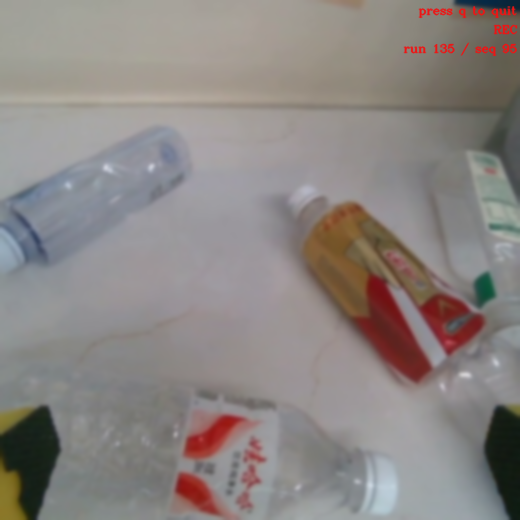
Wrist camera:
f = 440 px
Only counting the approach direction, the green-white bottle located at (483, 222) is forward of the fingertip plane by 287 millimetres.
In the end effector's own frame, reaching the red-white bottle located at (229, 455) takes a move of 18 millimetres left, 100 millimetres down and 78 millimetres forward.
